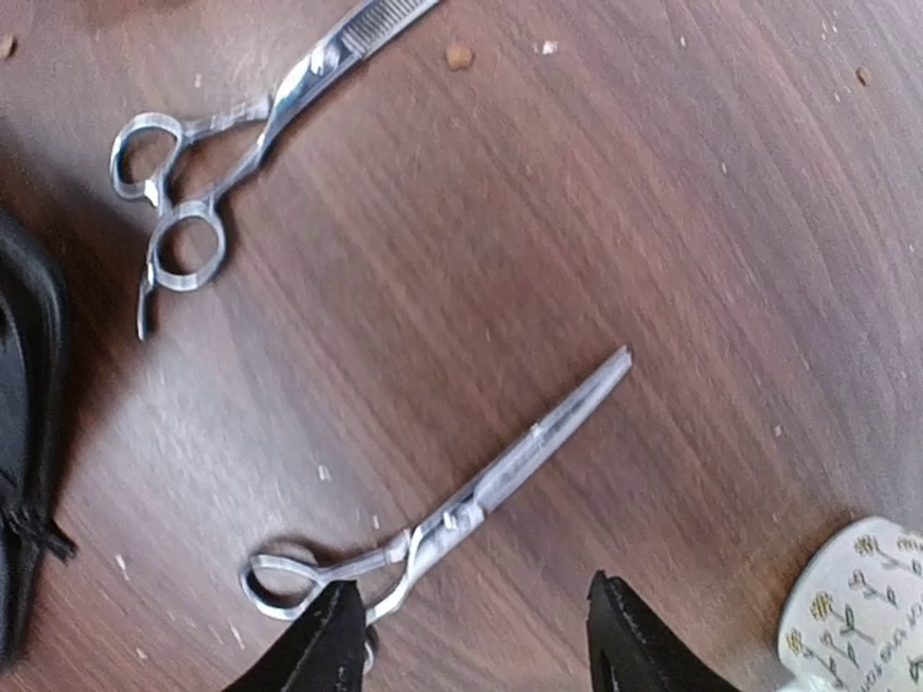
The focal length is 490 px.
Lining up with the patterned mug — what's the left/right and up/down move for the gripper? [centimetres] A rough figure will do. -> 15 centimeters right; 6 centimeters down
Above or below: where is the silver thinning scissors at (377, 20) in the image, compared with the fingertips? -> above
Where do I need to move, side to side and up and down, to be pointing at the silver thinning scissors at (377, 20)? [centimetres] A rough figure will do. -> 3 centimeters left; 13 centimeters up
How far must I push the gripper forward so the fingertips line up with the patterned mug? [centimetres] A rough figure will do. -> 1 centimeter
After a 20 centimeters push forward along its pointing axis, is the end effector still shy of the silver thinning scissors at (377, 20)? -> no
